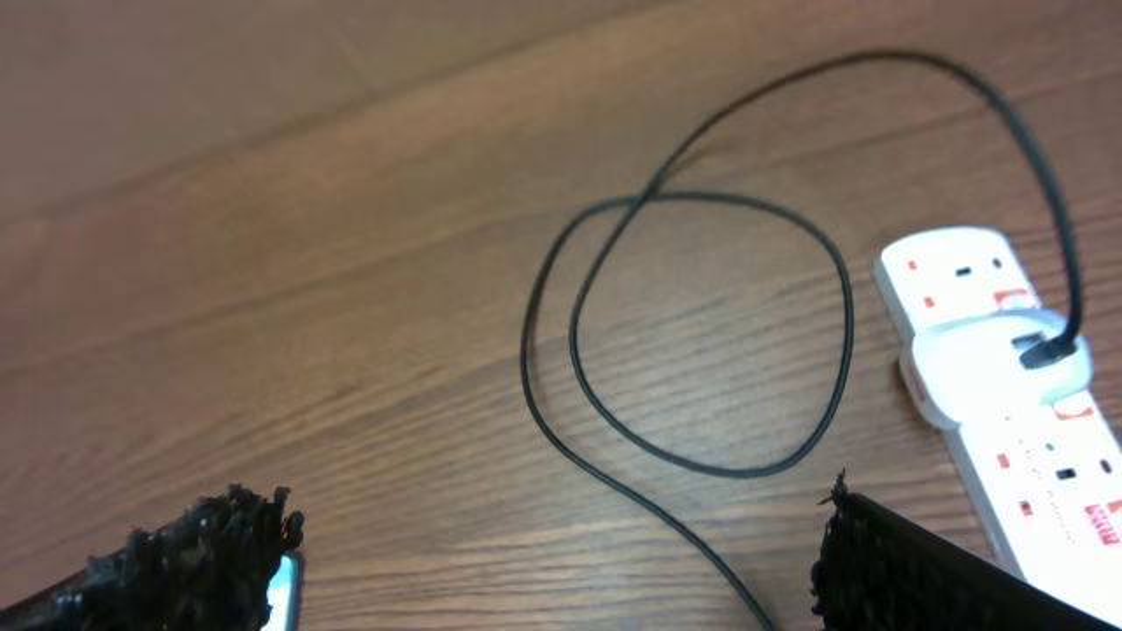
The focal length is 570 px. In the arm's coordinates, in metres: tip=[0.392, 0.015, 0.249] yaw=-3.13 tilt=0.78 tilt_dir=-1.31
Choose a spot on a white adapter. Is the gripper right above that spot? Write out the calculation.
White adapter: at (1014, 412)
Spot straight below the gripper: (660, 506)
Offset right in the image ≈ 0.165 m
Offset up in the image ≈ 0.042 m
Image right, in the arm's axes = (cos(yaw), sin(yaw)) = (cos(-3.13), sin(-3.13)) = (-1.000, -0.012)
Image up, in the arm's axes = (-sin(yaw), cos(yaw)) = (0.012, -1.000)
Move = offset right × image right + offset up × image up = 0.165 × (-1.000, -0.012) + 0.042 × (0.012, -1.000) = (-0.164, -0.044) m
Goal = tip + move = (0.392, 0.015) + (-0.164, -0.044) = (0.228, -0.029) m
Length of the move = √((-0.164)² + (-0.044)²) = 0.170 m
Lined up (within 0.02 m)? 0.170 ≥ 0.02, so no
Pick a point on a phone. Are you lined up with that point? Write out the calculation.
Phone: at (286, 593)
Spot straight below the gripper: (660, 506)
Offset right in the image ≈ -0.245 m
Offset up in the image ≈ -0.056 m
Image right, in the arm's axes = (cos(yaw), sin(yaw)) = (cos(-3.13), sin(-3.13)) = (-1.000, -0.012)
Image up, in the arm's axes = (-sin(yaw), cos(yaw)) = (0.012, -1.000)
Move = offset right × image right + offset up × image up = -0.245 × (-1.000, -0.012) + (-0.056) × (0.012, -1.000) = (0.244, 0.059) m
Goal = tip + move = (0.392, 0.015) + (0.244, 0.059) = (0.636, 0.074) m
Length of the move = √(0.244² + 0.059²) = 0.251 m
Lined up (within 0.02 m)? 0.251 ≥ 0.02, so no
